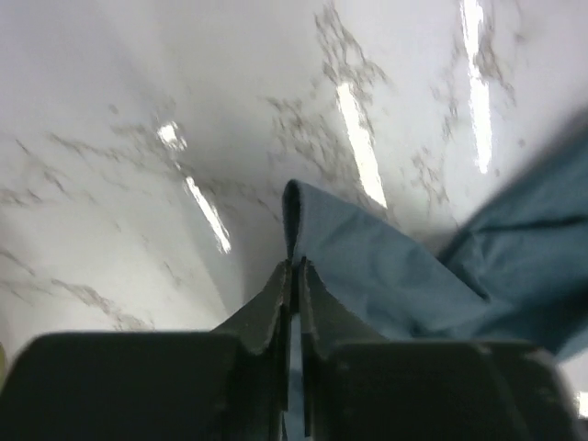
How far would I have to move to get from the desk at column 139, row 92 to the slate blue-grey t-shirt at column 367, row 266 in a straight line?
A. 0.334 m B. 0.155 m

B.

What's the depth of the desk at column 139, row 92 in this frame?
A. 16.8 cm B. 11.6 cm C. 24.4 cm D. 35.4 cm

A.

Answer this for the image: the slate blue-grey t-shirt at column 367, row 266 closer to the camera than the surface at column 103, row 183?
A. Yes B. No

B.

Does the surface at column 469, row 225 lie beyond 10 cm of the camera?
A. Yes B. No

A.

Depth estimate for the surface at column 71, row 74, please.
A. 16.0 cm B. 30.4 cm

A.

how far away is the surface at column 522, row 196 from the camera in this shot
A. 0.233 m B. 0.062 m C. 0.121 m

A.

